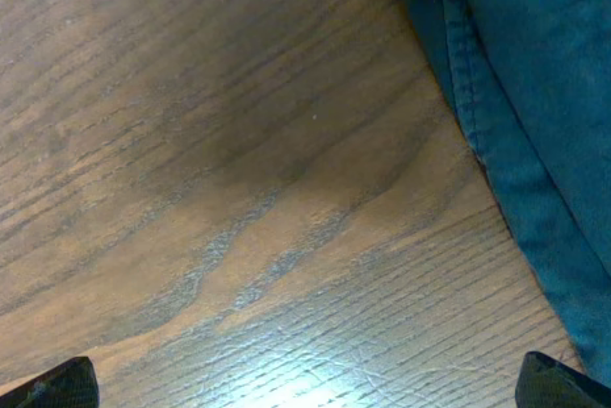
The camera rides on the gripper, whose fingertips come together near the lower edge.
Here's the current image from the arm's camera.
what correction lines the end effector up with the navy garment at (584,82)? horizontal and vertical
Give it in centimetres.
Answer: Right by 10.1 cm / up by 5.7 cm
